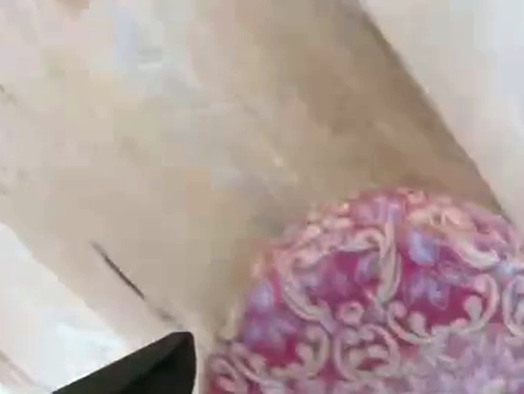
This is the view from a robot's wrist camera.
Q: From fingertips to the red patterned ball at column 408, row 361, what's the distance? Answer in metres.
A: 0.035
